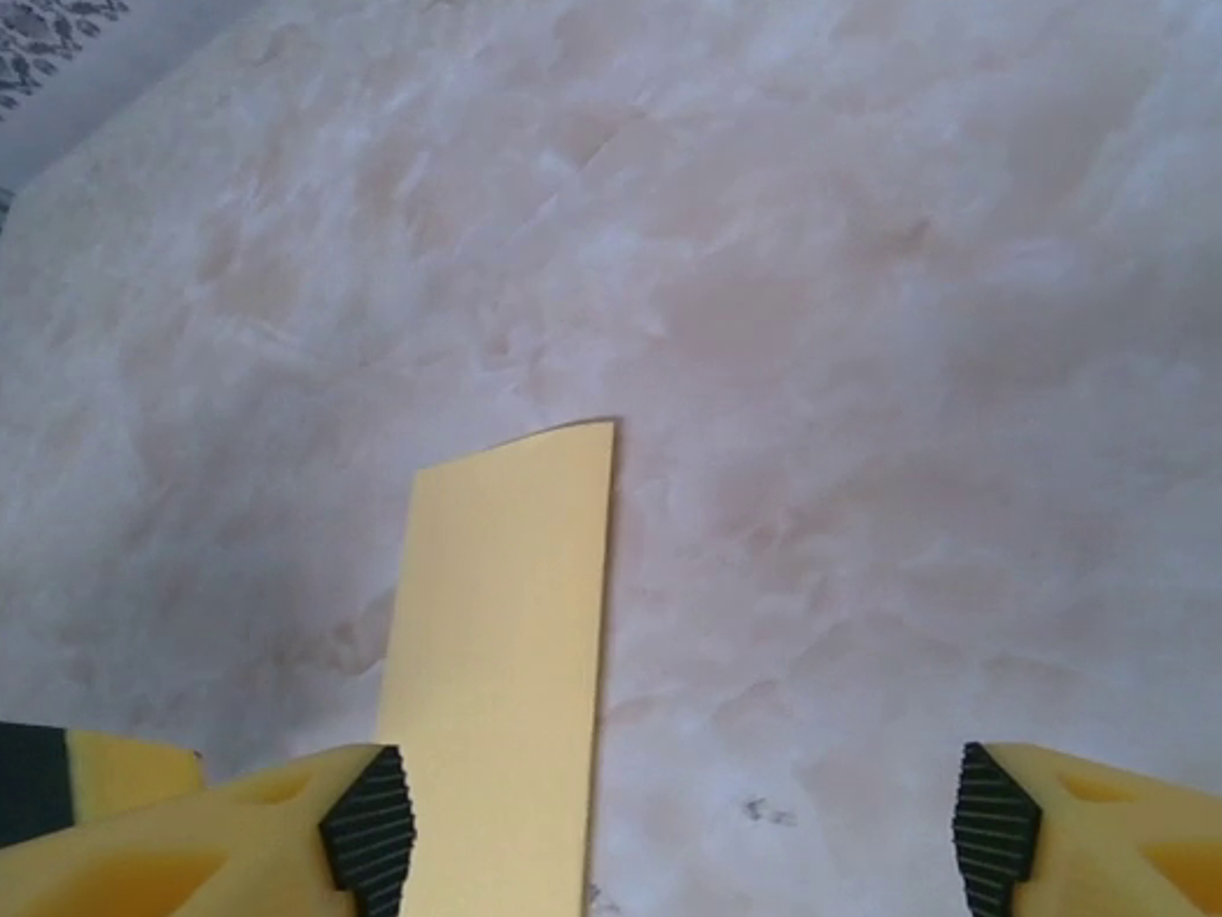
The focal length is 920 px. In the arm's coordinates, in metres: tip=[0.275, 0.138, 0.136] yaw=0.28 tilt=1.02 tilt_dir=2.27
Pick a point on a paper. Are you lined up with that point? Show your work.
Paper: at (495, 642)
Spot straight below the gripper: (1026, 827)
Gap right in the picture ≈ -0.152 m
Gap up in the picture ≈ 0.058 m
Picture right, in the arm's axes = (cos(yaw), sin(yaw)) = (cos(0.28), sin(0.28)) = (0.961, 0.276)
Picture up, in the arm's axes = (-sin(yaw), cos(yaw)) = (-0.276, 0.961)
Move = gap right × picture right + gap up × picture up = -0.152 × (0.961, 0.276) + 0.058 × (-0.276, 0.961) = (-0.162, 0.014) m
New position = tip + move = (0.275, 0.138) + (-0.162, 0.014) = (0.113, 0.152) m
Length of the move = √((-0.162)² + 0.014²) = 0.163 m
Lined up (within 0.02 m)? 0.163 ≥ 0.02, so no
